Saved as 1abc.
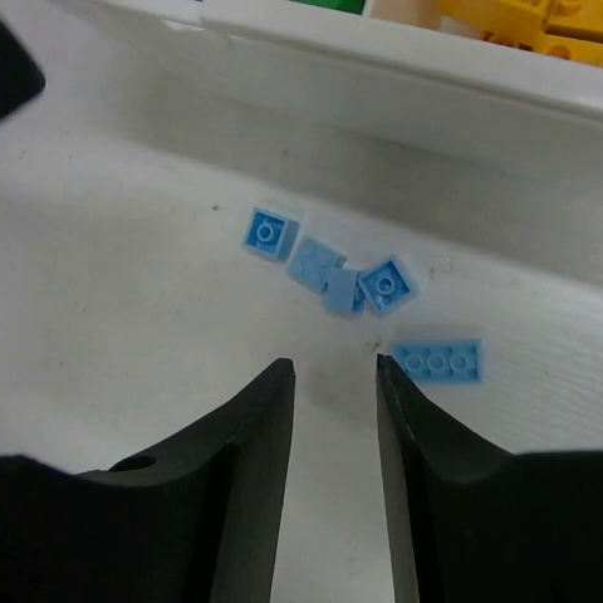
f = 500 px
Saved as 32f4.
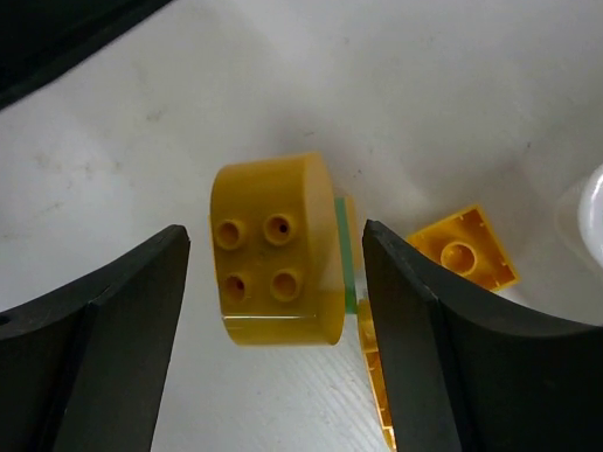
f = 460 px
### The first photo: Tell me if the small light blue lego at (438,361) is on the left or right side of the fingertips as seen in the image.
right

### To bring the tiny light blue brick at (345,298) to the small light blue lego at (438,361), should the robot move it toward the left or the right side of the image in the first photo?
right

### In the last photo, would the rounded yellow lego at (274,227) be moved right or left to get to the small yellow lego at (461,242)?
right

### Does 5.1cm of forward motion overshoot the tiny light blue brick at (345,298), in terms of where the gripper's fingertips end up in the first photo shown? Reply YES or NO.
YES

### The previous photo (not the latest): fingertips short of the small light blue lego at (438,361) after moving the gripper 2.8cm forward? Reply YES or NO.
NO

